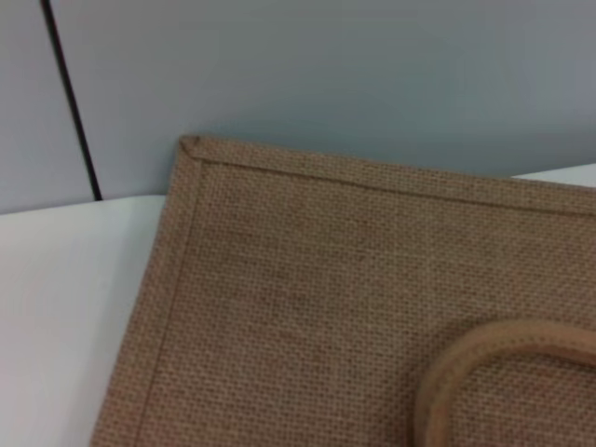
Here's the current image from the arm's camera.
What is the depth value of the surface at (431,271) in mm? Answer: around 269 mm
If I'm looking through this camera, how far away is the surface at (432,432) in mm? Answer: around 225 mm
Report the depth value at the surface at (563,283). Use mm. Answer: around 272 mm
